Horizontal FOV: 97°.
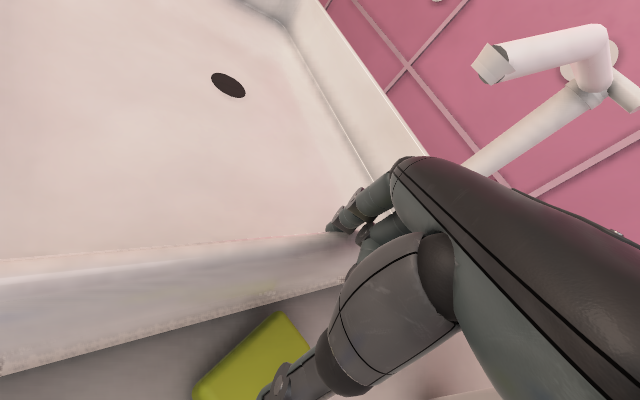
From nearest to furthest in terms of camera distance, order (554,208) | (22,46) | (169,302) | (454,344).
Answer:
(554,208), (169,302), (22,46), (454,344)

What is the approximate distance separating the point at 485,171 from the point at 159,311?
43.7 cm

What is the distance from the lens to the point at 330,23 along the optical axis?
636 millimetres

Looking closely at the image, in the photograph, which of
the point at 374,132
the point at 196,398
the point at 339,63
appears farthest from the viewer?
the point at 339,63

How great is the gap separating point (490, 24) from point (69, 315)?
1085 millimetres

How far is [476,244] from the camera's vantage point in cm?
7.3

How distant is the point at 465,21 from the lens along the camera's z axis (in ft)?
2.88

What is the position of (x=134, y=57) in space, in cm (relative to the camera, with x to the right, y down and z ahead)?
(-23.8, -18.3, 36.5)

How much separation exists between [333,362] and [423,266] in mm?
51

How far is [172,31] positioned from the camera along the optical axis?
1.474ft

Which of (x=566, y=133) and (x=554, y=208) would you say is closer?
(x=554, y=208)

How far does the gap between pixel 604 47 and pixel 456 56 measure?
0.74 meters

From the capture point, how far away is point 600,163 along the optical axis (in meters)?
0.66

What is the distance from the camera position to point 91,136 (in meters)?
0.27

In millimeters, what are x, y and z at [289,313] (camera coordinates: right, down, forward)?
(-32, 120, 302)

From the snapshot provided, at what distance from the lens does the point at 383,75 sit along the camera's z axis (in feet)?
3.60

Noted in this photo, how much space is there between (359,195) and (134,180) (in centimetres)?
21.8

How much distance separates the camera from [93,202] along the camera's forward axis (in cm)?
23.6

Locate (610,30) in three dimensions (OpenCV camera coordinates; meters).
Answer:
(0.661, -0.386, 0.648)

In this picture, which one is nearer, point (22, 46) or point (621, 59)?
point (22, 46)

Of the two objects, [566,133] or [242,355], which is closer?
[242,355]

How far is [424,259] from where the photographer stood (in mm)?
84

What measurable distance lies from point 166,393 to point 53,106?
27.1cm
